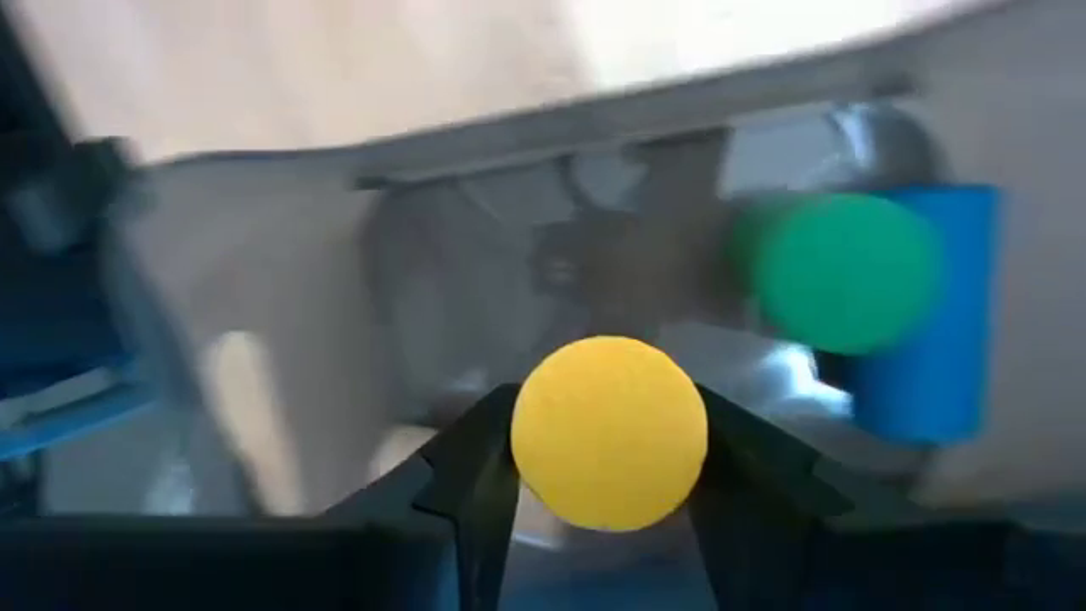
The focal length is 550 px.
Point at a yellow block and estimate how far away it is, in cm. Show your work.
Pixel: (608, 433)
Edges: (543, 501), (677, 366)
Span in the image = √((677 - 543)² + (501 - 366)²) = 190 px
Physical span ≈ 2.7 cm
Depth = focal length × physical span / span in the image = 550 × 2.7 / 190 = 7.8 cm
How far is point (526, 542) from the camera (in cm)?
20.6
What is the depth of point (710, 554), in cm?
8.7
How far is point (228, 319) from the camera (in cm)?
21.6
